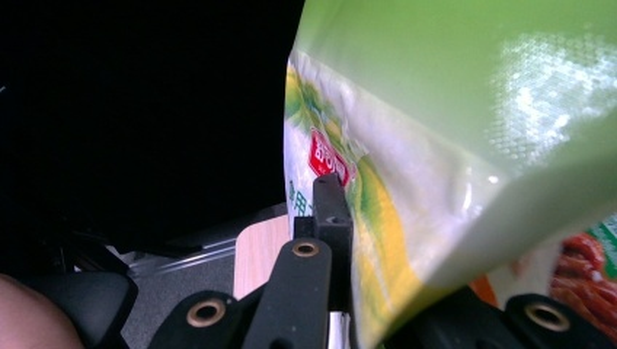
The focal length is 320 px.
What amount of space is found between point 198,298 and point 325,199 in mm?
44

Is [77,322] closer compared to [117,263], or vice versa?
[77,322]

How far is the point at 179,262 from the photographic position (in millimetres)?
1251

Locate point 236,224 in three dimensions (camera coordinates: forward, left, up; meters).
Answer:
(1.135, 0.257, -0.181)

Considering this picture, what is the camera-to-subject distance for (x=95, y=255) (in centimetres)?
115.3

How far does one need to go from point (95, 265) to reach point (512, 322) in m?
1.41

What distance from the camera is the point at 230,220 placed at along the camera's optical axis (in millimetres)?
1115

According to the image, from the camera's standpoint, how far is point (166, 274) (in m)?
1.23

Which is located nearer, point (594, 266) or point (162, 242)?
point (594, 266)

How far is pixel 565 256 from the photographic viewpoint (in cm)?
20.8

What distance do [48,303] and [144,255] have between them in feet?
3.65

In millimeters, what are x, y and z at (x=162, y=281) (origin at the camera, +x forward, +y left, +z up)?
(1206, 559, -411)

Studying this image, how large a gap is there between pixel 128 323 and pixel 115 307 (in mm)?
976

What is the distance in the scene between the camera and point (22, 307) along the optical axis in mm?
285

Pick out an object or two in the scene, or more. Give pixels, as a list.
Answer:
- bag (450, 146)

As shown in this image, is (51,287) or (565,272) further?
(51,287)

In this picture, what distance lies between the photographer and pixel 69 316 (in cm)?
32.3

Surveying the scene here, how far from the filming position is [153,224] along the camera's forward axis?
109.6 cm
